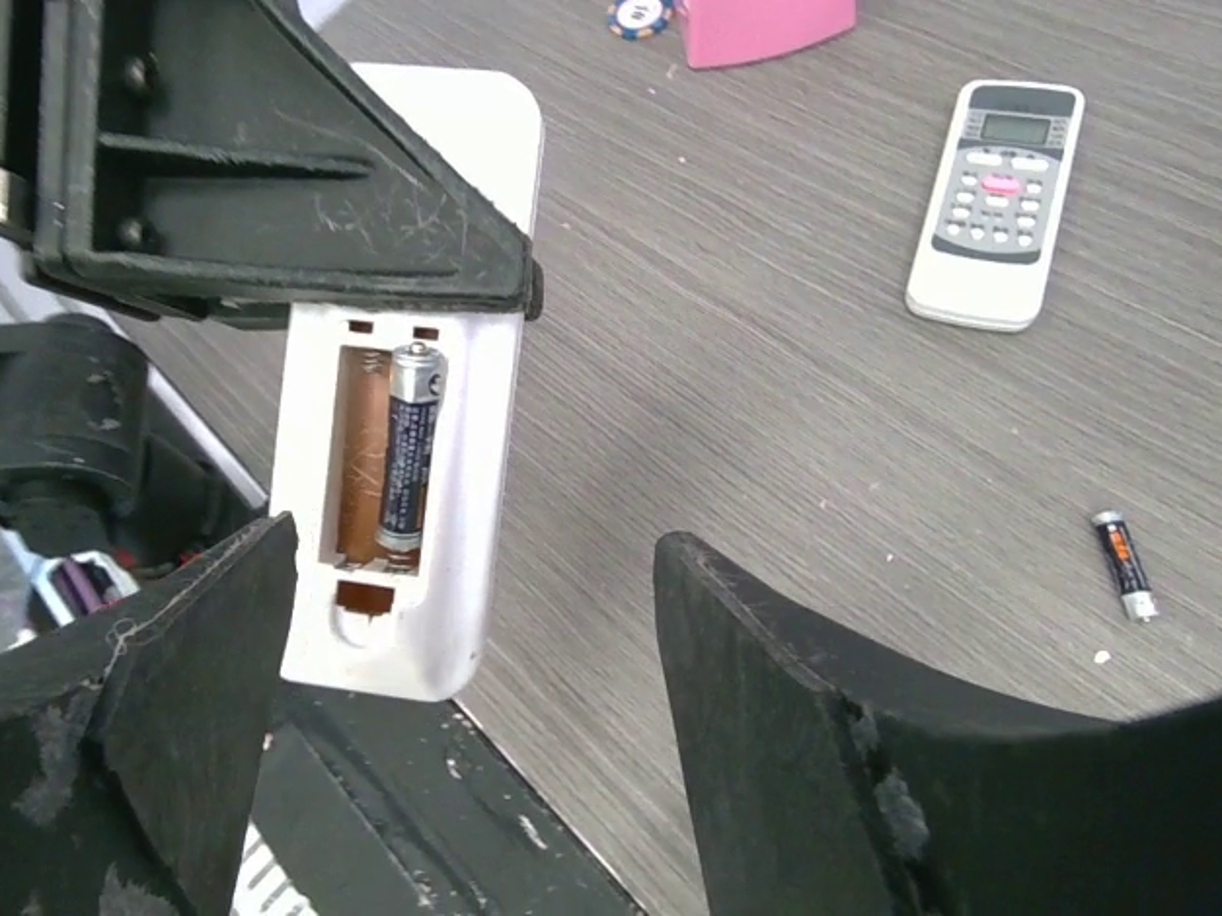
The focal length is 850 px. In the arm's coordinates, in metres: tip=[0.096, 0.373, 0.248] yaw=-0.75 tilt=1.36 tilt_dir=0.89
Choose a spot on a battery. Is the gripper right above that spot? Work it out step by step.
Battery: pixel (1111, 521)
Going straight down, the gripper lands at: (650, 732)
Offset right in the picture: about 0.186 m
Offset up in the picture: about 0.071 m
Picture right, in the arm's axes = (cos(yaw), sin(yaw)) = (cos(-0.75), sin(-0.75)) = (0.732, -0.682)
Picture up, in the arm's axes = (-sin(yaw), cos(yaw)) = (0.682, 0.732)
Move = offset right * picture right + offset up * picture up = 0.186 * (0.732, -0.682) + 0.071 * (0.682, 0.732) = (0.185, -0.075) m
Goal = tip + move = (0.096, 0.373) + (0.185, -0.075) = (0.281, 0.298) m
Distance to move = sqrt(0.185^2 + (-0.075)^2) = 0.200 m
Lined up (within 0.02 m)? 0.200 >= 0.02, so no
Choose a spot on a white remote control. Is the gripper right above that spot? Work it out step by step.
White remote control: pixel (1008, 154)
Going straight down, the gripper lands at: (650, 732)
Offset right in the picture: about 0.191 m
Offset up in the picture: about 0.249 m
Picture right, in the arm's axes = (cos(yaw), sin(yaw)) = (cos(-0.75), sin(-0.75)) = (0.732, -0.682)
Picture up, in the arm's axes = (-sin(yaw), cos(yaw)) = (0.682, 0.732)
Move = offset right * picture right + offset up * picture up = 0.191 * (0.732, -0.682) + 0.249 * (0.682, 0.732) = (0.310, 0.052) m
Goal = tip + move = (0.096, 0.373) + (0.310, 0.052) = (0.406, 0.425) m
Distance to move = sqrt(0.310^2 + 0.052^2) = 0.314 m
Lined up (within 0.02 m)? 0.314 >= 0.02, so no
